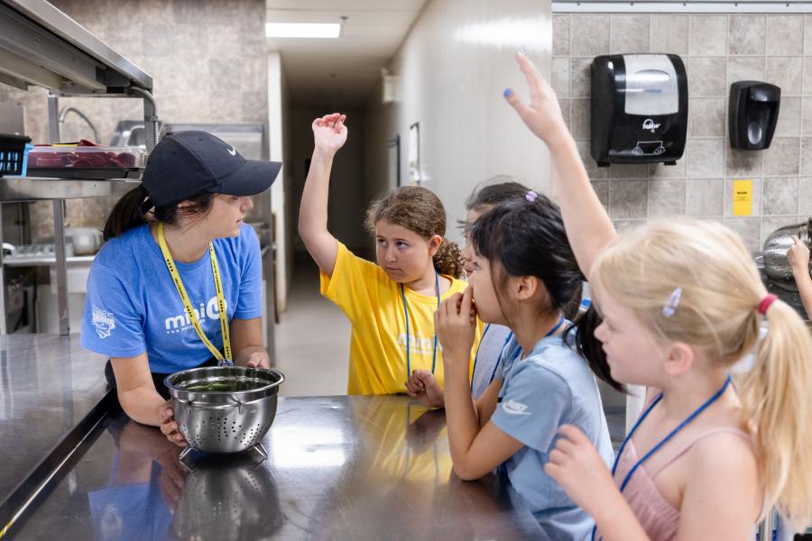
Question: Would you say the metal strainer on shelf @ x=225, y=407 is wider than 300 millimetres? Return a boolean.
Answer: False

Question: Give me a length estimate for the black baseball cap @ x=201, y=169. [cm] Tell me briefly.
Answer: The overall length of the black baseball cap @ x=201, y=169 works out to 27.1 centimetres.

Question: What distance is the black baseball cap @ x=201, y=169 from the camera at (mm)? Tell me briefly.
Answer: The black baseball cap @ x=201, y=169 appears at a camera distance of 2282 millimetres.

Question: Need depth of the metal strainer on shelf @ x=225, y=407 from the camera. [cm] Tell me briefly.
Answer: The metal strainer on shelf @ x=225, y=407 appears at a camera distance of 203.3 centimetres.

